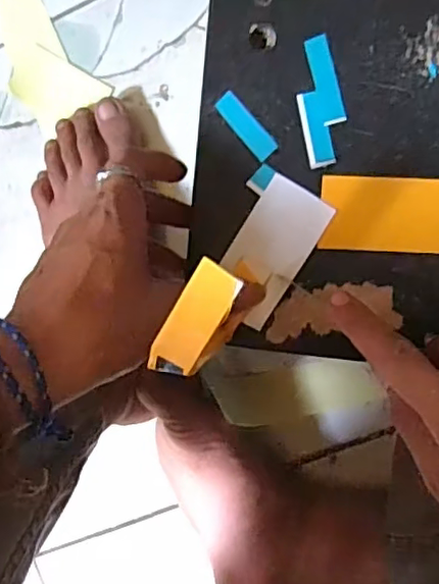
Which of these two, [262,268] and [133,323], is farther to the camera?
[262,268]

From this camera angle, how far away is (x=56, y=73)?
48.9 centimetres

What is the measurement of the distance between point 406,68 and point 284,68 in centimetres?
6.5

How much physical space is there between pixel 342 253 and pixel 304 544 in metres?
0.227

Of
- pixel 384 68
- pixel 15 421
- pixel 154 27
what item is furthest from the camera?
pixel 154 27

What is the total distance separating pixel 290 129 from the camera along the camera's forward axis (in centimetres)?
33.4

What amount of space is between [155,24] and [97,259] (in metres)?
0.279

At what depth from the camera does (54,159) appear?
48.0 centimetres

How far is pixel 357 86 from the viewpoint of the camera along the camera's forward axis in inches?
12.85

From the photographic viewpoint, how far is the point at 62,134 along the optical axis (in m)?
0.480

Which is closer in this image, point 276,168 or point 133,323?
point 133,323

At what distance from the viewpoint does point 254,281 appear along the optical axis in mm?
339

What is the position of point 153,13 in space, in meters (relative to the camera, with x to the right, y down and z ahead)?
(-0.050, -0.215, 0.474)

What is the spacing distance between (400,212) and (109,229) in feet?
0.512

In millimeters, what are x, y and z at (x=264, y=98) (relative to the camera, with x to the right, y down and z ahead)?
(25, -107, 336)

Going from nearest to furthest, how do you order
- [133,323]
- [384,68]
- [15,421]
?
[15,421] → [133,323] → [384,68]

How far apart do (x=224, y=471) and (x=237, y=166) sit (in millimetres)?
211

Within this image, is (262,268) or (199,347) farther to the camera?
(262,268)

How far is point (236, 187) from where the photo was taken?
0.341 metres

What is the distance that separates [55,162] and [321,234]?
0.802 feet

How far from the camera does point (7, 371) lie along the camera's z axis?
0.768 feet

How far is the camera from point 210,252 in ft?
1.129

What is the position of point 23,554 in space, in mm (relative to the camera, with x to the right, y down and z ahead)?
(-96, 130, 299)
